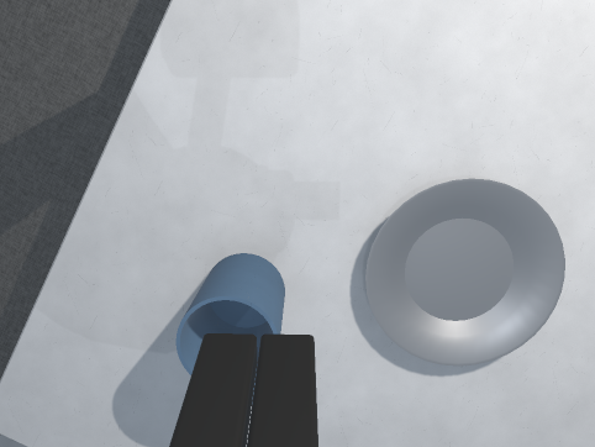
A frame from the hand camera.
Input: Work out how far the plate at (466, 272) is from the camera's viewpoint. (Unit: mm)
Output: 457 millimetres
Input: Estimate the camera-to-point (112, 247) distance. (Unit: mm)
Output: 461 millimetres
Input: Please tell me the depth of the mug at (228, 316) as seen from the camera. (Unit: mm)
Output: 471 millimetres
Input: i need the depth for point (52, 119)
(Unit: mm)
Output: 1212 millimetres
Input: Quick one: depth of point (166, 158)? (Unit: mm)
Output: 441 millimetres
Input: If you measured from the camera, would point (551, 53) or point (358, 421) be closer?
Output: point (551, 53)
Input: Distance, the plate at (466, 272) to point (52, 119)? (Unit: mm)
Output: 1116 millimetres
